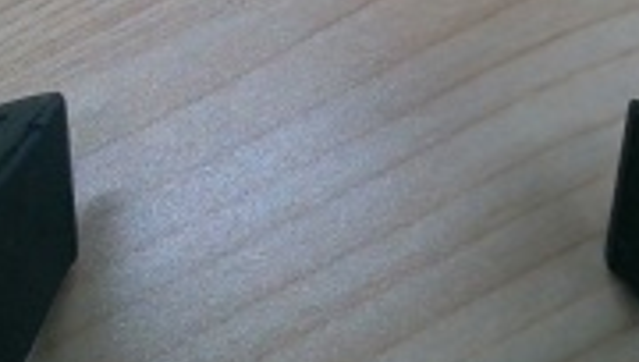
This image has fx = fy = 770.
Operator: Which has the lower depth value, the point at [19, 111] or the point at [580, 193]?
Robot: The point at [19, 111], it seems.
Operator: What's the range from the camera to the point at [65, 58]?
Robot: The point at [65, 58] sits about 11.7 cm away.
Operator: How far back from the lens is the point at [161, 129]?
Robot: I'd say 11.3 cm.
Operator: What's the camera depth reading for the point at [402, 356]?
Robot: Maybe 10.4 cm.
Operator: So how far away from us is the point at [594, 94] in this picture?
Robot: 12.0 cm or so.
Operator: Tell me the distance from the viewpoint to the point at [264, 232].
Robot: Around 10.9 cm.
